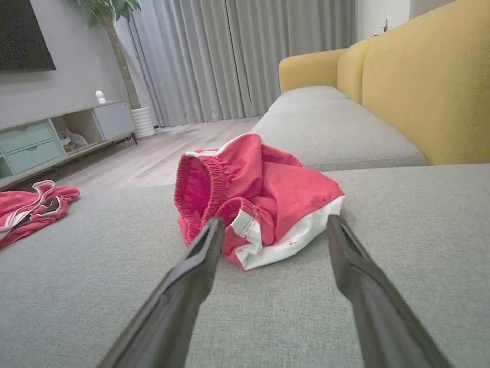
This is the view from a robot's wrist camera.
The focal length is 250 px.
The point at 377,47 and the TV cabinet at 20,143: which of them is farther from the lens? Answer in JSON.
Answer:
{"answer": "TV cabinet at 20,143"}
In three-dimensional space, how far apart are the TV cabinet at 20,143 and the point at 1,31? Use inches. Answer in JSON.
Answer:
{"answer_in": 38.5}
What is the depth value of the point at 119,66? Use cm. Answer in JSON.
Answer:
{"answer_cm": 326.5}
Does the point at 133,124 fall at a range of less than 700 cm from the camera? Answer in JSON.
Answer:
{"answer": true}
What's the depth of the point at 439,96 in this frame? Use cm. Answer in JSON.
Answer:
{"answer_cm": 57.2}
